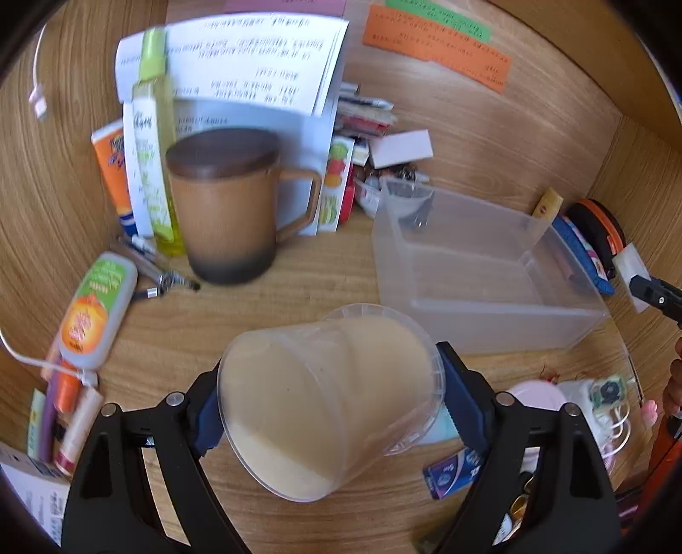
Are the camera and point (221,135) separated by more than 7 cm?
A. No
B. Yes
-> B. Yes
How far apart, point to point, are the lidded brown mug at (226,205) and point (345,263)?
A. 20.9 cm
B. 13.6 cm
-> B. 13.6 cm
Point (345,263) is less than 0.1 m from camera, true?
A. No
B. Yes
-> A. No
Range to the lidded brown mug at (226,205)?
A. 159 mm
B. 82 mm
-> A. 159 mm
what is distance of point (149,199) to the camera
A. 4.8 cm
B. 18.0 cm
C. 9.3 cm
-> B. 18.0 cm
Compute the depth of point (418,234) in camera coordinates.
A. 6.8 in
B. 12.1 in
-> B. 12.1 in
